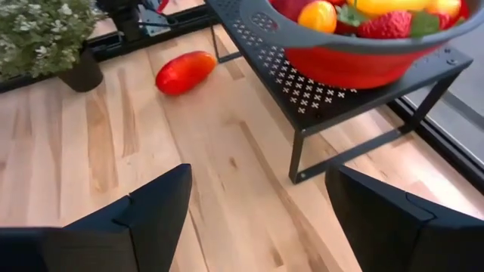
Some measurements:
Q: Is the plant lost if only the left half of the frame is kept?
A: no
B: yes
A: A
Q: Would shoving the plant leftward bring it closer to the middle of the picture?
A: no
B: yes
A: A
